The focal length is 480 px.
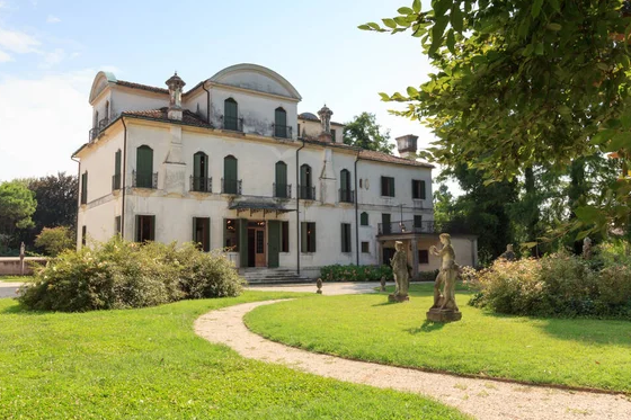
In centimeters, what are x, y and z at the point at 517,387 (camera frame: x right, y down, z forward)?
(244, 215, 581)

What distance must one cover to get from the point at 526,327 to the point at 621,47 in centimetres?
852

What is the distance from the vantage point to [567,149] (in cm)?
374

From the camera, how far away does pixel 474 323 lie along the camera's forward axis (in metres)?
10.5

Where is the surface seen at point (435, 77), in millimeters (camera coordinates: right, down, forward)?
(868, -962, 3459)

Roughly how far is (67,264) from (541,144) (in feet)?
45.9

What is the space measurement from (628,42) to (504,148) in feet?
4.00

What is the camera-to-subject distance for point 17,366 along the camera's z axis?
657cm

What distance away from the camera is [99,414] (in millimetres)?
4681

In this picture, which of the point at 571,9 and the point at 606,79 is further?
the point at 606,79

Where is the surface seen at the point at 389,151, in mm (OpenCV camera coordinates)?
(7105, -5649, 46101)

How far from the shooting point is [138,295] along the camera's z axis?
14.3 m

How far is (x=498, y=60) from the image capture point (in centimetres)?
282

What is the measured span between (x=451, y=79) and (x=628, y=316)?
10.8 metres

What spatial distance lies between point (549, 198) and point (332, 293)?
15.2 meters

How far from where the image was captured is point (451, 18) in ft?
7.10

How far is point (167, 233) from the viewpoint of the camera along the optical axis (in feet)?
81.8

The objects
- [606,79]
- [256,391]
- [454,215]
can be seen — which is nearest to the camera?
[606,79]

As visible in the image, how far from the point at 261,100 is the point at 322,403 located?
83.2 feet

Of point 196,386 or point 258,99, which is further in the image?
point 258,99

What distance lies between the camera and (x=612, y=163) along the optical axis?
5.21m

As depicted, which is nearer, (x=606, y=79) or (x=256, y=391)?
(x=606, y=79)

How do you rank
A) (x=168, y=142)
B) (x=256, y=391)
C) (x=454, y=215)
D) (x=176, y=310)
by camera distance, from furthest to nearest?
(x=454, y=215) → (x=168, y=142) → (x=176, y=310) → (x=256, y=391)
